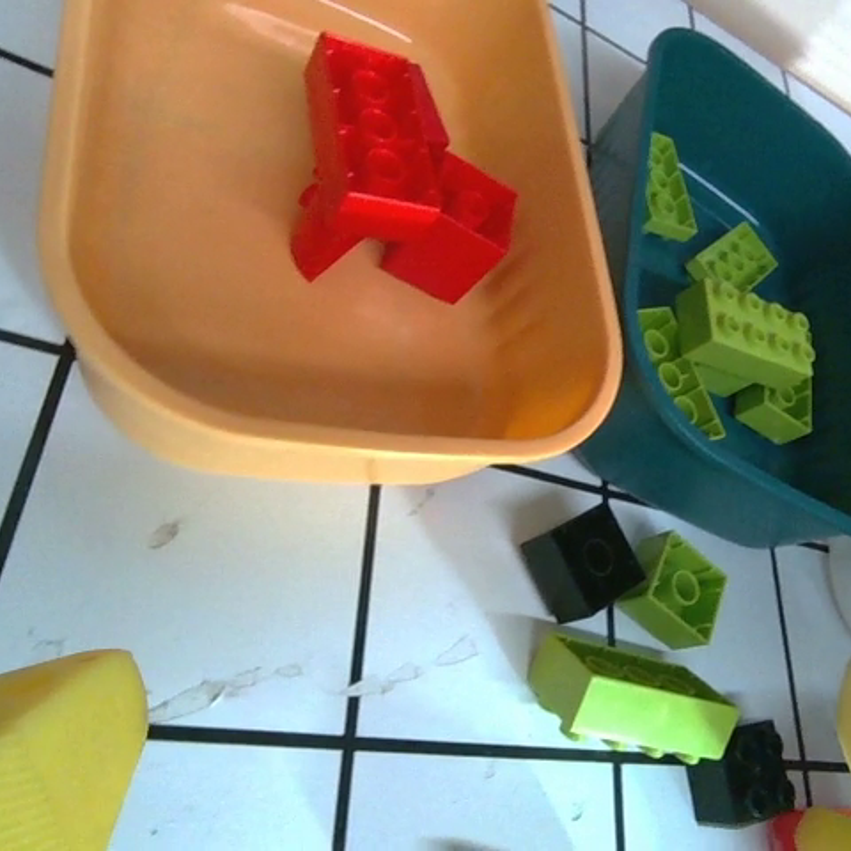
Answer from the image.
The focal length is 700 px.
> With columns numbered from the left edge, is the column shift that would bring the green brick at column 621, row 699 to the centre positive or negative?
Negative.
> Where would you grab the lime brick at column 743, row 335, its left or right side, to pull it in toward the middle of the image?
Left.
